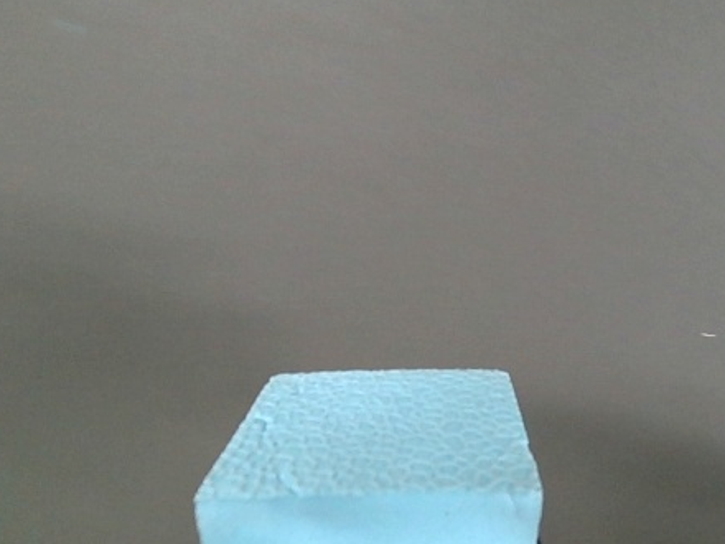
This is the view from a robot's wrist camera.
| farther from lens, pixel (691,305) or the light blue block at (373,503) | pixel (691,305) |
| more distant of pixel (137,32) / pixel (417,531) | pixel (137,32) |
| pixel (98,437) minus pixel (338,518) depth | 32.7cm |
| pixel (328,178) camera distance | 38.1cm |
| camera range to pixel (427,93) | 36.4cm |
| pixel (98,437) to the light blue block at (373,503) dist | 37.9cm |
